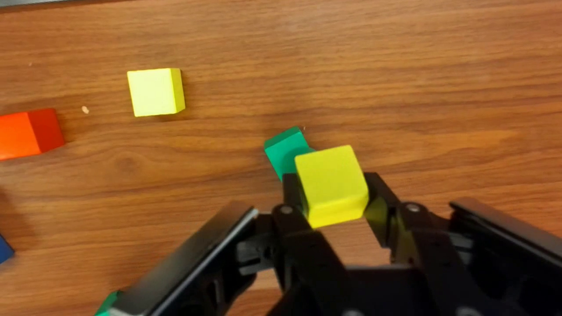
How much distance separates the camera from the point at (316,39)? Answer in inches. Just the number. 9.4
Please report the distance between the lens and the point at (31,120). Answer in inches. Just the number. 8.7
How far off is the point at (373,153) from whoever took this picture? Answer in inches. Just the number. 10.4
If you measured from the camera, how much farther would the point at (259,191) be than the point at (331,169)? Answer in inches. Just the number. 4.3
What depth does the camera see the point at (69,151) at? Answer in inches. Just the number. 10.1
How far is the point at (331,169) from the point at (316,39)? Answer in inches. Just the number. 4.8
